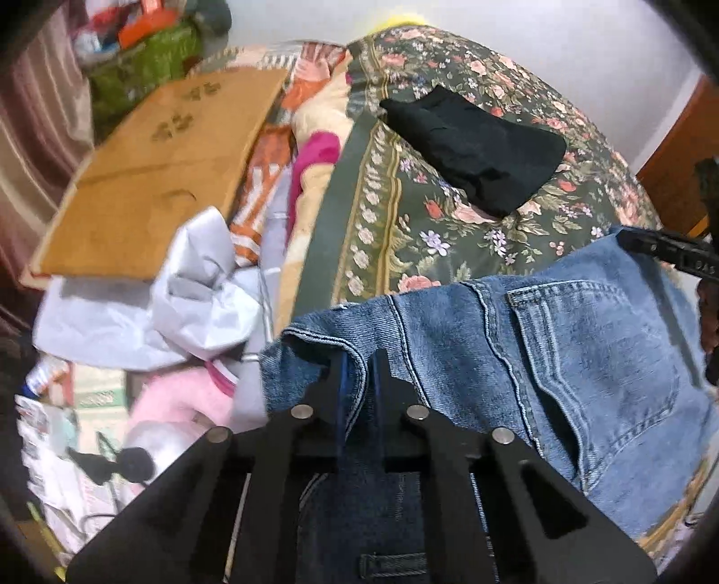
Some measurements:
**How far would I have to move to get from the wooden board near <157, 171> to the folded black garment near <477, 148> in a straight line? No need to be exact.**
42 centimeters

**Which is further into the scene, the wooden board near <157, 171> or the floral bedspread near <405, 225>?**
the wooden board

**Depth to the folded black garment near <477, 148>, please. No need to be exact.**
30 centimeters

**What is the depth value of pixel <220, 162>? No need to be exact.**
28 centimeters

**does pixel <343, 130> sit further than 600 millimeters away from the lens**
no

